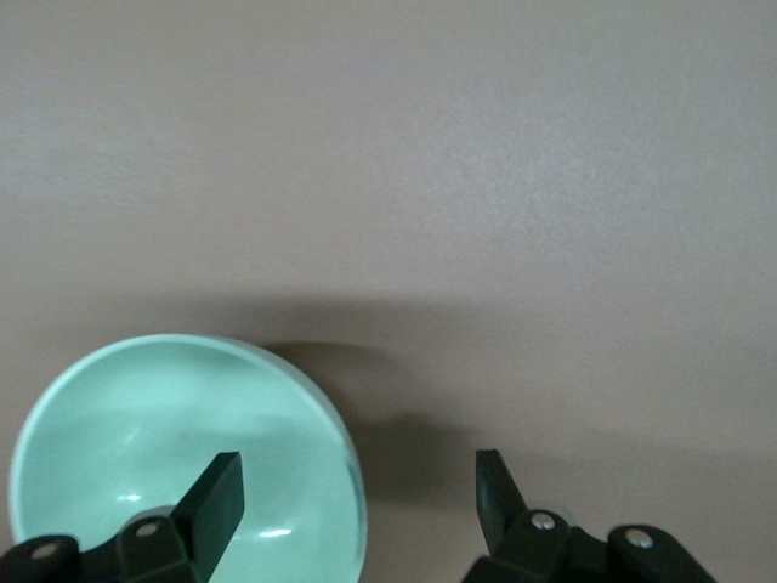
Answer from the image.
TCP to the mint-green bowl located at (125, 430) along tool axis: 1.8 inches
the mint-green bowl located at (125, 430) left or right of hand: left
